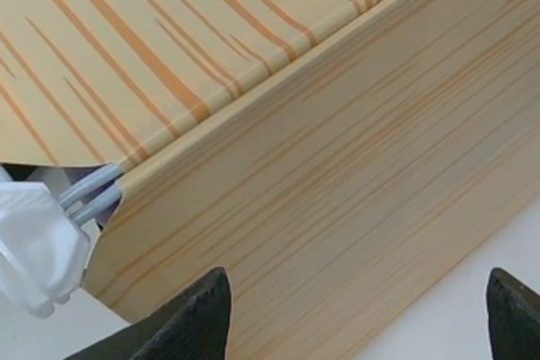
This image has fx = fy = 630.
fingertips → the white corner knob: 8 cm
